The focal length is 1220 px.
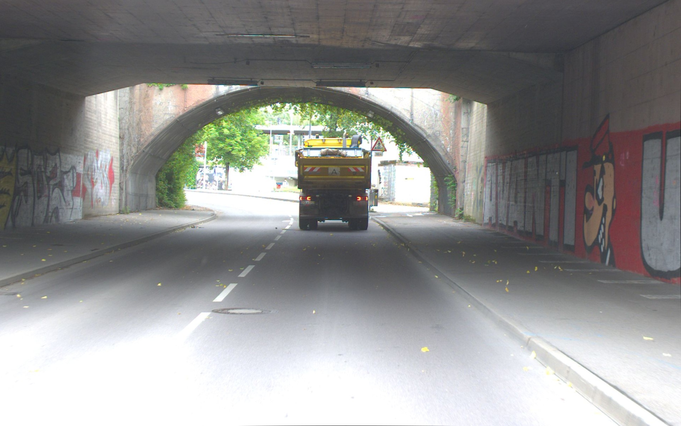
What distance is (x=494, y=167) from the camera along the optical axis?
45.0 m

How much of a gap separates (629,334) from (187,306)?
616cm

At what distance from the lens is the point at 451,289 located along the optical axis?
1963 centimetres

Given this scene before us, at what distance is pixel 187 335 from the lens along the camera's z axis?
1309 centimetres

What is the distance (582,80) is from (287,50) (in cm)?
700

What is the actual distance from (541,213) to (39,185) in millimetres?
14093

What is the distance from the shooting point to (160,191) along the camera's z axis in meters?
57.4

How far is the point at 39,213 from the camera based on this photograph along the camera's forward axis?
3462 centimetres

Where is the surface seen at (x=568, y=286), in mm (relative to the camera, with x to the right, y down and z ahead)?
(3567, 1204, 18876)

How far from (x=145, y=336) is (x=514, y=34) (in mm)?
14108

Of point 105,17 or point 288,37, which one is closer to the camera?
point 105,17

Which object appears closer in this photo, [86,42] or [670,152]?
[670,152]

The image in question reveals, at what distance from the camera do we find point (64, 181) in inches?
1477

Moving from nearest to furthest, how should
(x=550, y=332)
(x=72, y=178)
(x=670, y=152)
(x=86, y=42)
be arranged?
(x=550, y=332) < (x=670, y=152) < (x=86, y=42) < (x=72, y=178)

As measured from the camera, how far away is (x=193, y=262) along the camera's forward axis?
24.7m

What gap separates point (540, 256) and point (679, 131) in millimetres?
8429

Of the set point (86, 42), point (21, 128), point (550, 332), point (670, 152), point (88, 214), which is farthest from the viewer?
point (88, 214)

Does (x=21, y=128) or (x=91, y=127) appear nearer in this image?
(x=21, y=128)

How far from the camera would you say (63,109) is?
3708 centimetres

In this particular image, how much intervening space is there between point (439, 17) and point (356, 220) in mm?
20943

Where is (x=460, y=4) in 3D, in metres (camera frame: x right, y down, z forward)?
(2.07, -3.42, 20.49)

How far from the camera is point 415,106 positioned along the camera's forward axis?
168 feet

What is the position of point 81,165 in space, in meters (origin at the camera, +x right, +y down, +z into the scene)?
(-8.44, -1.40, 39.97)
